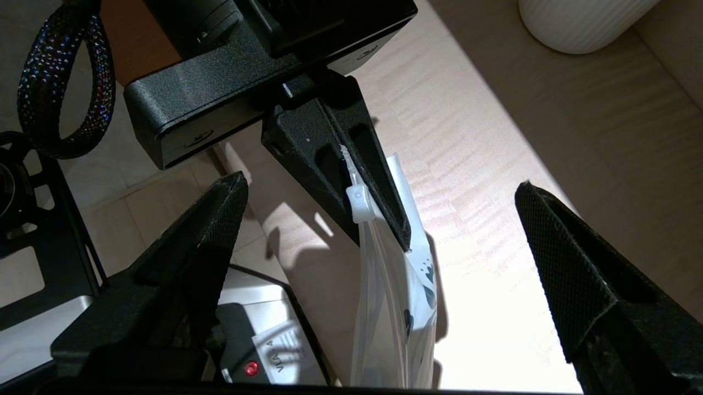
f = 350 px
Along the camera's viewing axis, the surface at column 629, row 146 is 283 mm out.
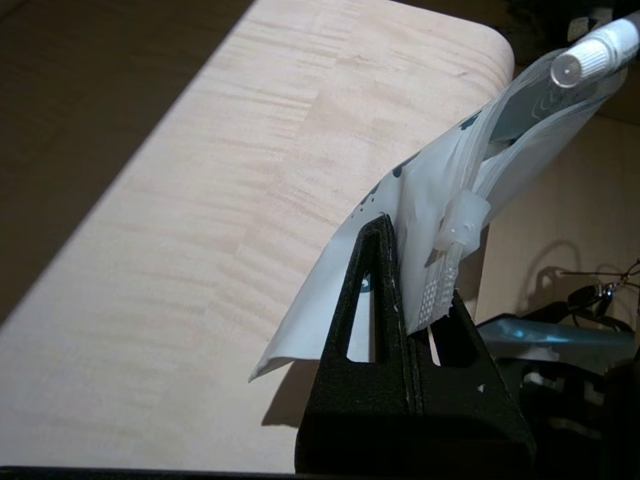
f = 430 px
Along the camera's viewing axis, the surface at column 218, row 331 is 207 mm out.
